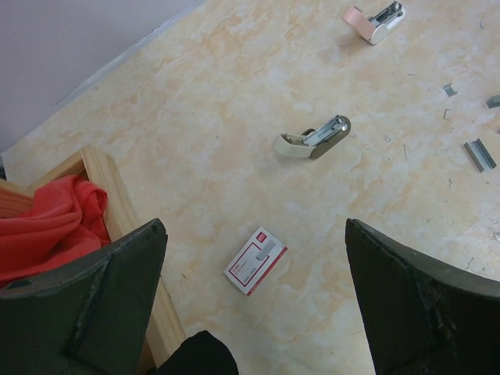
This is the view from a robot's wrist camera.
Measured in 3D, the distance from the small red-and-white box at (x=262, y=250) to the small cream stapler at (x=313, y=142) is 0.137 m.
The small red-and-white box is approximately 0.040 m in width.
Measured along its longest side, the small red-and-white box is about 0.068 m.
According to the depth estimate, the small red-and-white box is 0.339 m from the camera.
